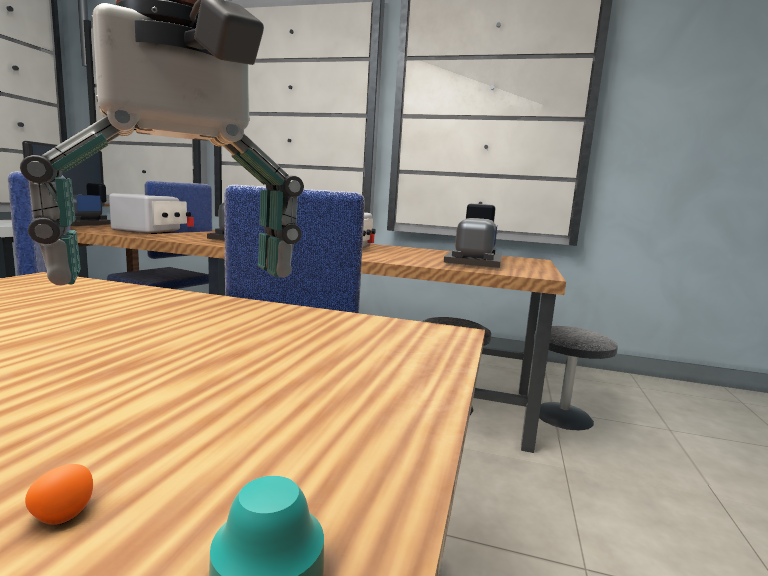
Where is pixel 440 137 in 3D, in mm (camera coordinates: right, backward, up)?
(402, -3230, 1071)

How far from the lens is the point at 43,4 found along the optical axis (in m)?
3.658

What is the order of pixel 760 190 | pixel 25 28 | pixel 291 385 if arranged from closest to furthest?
pixel 291 385, pixel 760 190, pixel 25 28

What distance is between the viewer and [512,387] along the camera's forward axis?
291.8cm

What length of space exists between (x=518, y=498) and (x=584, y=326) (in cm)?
188.2

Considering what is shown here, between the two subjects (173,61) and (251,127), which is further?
(251,127)

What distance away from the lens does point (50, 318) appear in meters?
1.208

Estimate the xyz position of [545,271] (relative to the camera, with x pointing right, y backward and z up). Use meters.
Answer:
(0.791, -2.224, 0.081)

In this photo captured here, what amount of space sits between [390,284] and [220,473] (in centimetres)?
311.4

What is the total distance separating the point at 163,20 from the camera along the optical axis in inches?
10.31

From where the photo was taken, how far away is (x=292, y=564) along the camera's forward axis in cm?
41.0

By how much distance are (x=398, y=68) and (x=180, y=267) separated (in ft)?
8.543

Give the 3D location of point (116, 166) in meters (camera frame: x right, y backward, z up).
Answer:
(-2.357, -4.000, 1.071)

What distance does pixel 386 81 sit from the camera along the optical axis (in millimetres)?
3419

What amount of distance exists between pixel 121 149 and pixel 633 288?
14.096 ft

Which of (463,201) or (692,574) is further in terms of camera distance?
(463,201)

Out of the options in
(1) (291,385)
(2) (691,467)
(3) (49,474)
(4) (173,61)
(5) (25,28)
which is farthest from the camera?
(5) (25,28)

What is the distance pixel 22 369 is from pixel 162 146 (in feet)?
11.350

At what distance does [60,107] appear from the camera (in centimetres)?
389.3

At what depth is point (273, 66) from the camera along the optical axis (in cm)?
346.3

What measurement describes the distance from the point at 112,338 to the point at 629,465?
7.136 ft

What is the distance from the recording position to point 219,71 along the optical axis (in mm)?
283

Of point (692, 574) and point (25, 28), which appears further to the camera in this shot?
point (25, 28)
